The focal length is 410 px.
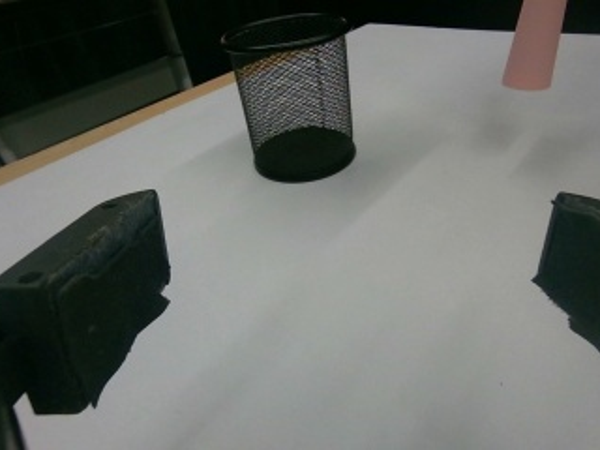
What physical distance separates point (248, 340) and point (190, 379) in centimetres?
3.1

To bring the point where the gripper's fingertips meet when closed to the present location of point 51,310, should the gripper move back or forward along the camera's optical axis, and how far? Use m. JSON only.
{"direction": "back", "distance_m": 0.045}

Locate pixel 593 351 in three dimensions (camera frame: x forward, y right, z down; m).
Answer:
(0.163, 0.124, 0.053)

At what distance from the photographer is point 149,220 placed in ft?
0.285

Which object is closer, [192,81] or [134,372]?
[134,372]

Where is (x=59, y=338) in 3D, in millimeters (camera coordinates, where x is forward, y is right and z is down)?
(63, -36, 17)

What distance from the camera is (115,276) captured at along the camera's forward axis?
0.246 ft

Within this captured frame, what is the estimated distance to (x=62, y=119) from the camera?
158.3 centimetres

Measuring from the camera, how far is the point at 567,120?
0.326 metres

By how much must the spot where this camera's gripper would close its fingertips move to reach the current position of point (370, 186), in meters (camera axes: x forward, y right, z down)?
(0.182, 0.039, -0.023)

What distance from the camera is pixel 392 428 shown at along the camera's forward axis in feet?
0.501

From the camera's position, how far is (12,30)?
145.5 centimetres

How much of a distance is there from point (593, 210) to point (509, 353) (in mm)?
117

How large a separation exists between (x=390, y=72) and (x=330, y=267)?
0.333m

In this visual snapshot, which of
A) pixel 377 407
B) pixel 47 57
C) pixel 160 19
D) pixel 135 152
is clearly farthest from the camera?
pixel 160 19

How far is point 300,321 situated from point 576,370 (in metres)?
0.121

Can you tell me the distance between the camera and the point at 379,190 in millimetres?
284

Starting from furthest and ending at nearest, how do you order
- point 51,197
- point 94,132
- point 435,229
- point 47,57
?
point 47,57, point 94,132, point 51,197, point 435,229

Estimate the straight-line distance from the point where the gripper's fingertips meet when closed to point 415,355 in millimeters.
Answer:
101

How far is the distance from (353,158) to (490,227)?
126 millimetres

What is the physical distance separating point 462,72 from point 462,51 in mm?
80

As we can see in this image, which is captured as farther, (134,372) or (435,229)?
(435,229)

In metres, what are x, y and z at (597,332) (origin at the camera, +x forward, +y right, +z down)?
(0.074, 0.057, 0.021)

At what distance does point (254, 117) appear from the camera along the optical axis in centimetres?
29.5

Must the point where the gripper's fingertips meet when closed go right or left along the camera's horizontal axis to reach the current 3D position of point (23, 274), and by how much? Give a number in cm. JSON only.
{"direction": "left", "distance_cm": 5.3}

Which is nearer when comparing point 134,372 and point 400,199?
point 134,372

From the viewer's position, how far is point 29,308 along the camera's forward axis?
0.062 m
